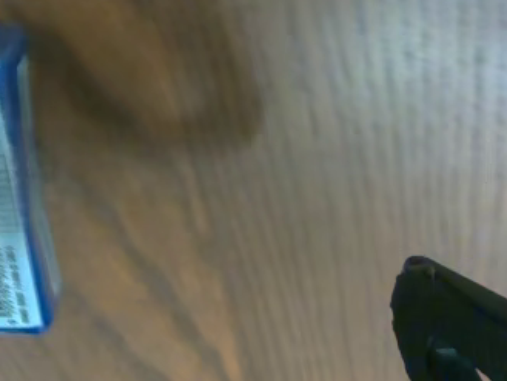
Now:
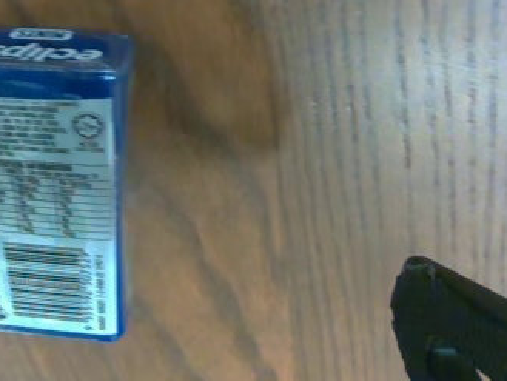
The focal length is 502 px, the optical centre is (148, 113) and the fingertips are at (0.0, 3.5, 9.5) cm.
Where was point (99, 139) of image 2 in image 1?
out of view
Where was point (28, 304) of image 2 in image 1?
out of view
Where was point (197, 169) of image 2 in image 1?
[109, 156]
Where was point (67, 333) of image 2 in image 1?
out of view
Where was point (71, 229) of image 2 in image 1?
out of view
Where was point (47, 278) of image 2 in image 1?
out of view
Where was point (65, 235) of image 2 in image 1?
out of view
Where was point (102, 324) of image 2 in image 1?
[25, 317]
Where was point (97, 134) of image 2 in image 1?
out of view
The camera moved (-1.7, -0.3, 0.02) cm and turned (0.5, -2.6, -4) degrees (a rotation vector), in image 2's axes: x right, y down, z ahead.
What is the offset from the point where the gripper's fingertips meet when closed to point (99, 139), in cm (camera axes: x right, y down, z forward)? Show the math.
Same point in image 1: out of view, so can't triangulate
Depth ≈ 10.0 cm
Right of the camera = (x − centre x) × depth / focal length = (99 − 148) × 10.0 / 502 = -1.0 cm
Down from the camera = (y − centre y) × depth / focal length = (139 − 113) × 10.0 / 502 = 0.5 cm
From the fingertips = (right, down, depth) − fingertips = (-1.0, 0.5, 10.0) − (0.0, 3.5, 9.5) = (-1.0, -3.0, 0.5) cm
Between the fingers? no
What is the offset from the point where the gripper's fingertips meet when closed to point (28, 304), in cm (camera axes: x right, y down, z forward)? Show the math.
Same point in image 1: out of view, so can't triangulate
Depth ≈ 12.5 cm
Right of the camera = (x − centre x) × depth / focal length = (28 − 148) × 12.5 / 502 = -3.0 cm
Down from the camera = (y − centre y) × depth / focal length = (304 − 113) × 12.5 / 502 = 4.8 cm
From the fingertips = (right, down, depth) − fingertips = (-3.0, 4.8, 12.5) − (0.0, 3.5, 9.5) = (-3.0, 1.3, 3.0) cm
Between the fingers? no
